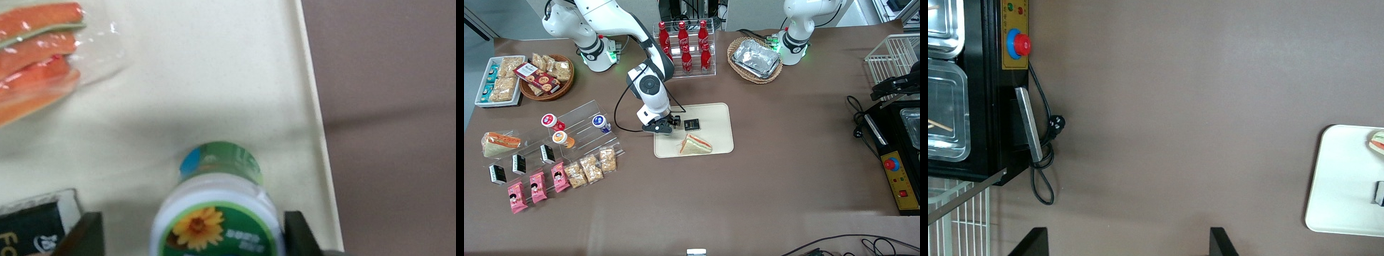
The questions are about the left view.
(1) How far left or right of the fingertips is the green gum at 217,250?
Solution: 9 millimeters right or so.
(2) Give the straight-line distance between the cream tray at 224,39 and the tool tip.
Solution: I estimate 104 millimeters.
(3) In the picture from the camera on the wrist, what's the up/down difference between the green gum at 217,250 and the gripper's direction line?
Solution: 4 millimeters down in the tool frame.
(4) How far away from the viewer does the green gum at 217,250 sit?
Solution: The depth is 137 millimeters.
